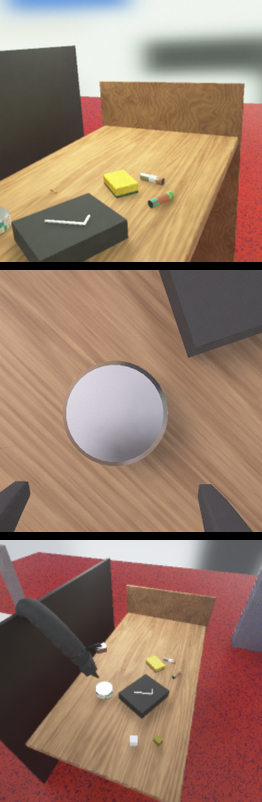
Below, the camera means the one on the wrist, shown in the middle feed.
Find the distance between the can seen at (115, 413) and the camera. 9.5 in
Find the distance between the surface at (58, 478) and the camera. 10.9 in
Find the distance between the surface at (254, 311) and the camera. 9.0 in
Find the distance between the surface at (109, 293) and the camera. 11.0 in
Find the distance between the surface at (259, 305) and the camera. 8.9 in
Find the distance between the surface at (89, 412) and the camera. 9.5 in
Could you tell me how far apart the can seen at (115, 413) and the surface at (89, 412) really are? 0.8 in
